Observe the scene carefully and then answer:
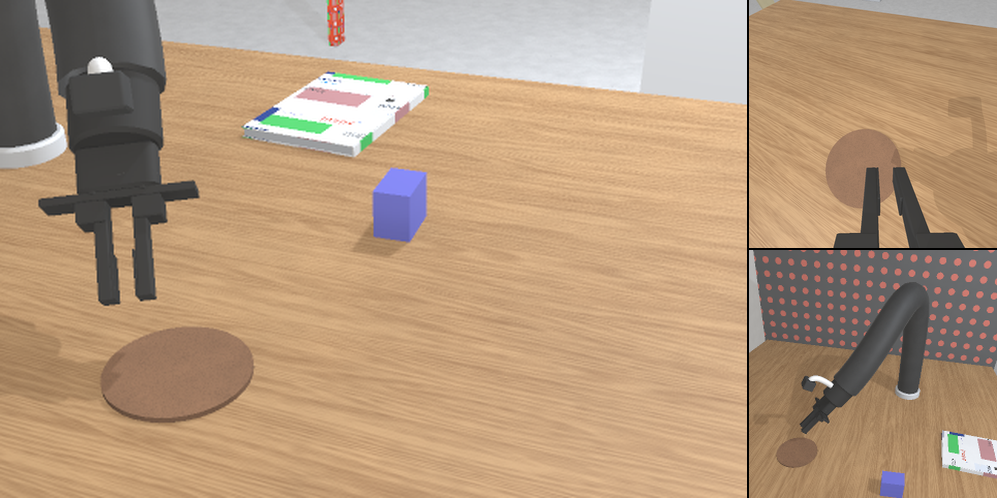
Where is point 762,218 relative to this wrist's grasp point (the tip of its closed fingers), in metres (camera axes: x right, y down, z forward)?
(-0.145, 0.066, 0.032)

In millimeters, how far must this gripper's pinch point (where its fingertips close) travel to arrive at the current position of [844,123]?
117

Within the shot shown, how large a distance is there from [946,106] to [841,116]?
7.03 inches

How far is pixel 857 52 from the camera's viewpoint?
0.974 feet

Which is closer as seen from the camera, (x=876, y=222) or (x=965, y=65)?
(x=876, y=222)

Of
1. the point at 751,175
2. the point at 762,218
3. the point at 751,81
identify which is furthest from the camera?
the point at 751,81

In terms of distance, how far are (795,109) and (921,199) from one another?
24.5cm

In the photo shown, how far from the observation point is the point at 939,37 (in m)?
0.30

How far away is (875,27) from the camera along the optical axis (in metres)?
0.35

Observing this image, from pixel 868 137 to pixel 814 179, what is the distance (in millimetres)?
93

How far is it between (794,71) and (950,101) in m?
0.33

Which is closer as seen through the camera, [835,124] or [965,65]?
[835,124]

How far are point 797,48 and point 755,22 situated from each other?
27.9 cm

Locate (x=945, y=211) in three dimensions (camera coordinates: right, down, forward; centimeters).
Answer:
(8.1, 9.8, 13.8)

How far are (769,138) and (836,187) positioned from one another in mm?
143

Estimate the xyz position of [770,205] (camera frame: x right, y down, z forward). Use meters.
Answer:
(-0.129, 0.102, 0.154)

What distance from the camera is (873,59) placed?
0.921ft

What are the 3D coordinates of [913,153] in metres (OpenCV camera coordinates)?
(0.056, 0.041, 0.172)

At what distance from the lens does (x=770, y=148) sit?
192 mm

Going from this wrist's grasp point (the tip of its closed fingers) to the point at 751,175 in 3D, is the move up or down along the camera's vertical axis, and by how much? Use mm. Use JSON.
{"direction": "down", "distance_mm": 26}

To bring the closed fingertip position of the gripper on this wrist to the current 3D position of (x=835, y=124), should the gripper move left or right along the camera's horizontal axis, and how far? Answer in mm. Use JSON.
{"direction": "left", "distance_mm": 74}

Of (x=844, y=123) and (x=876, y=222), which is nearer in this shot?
(x=876, y=222)

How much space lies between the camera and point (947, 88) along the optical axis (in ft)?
0.73

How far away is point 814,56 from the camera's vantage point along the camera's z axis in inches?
11.92

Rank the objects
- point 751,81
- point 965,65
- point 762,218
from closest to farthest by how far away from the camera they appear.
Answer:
point 762,218, point 965,65, point 751,81

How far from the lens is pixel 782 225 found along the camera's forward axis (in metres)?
0.14

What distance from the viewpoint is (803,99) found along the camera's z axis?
0.774ft
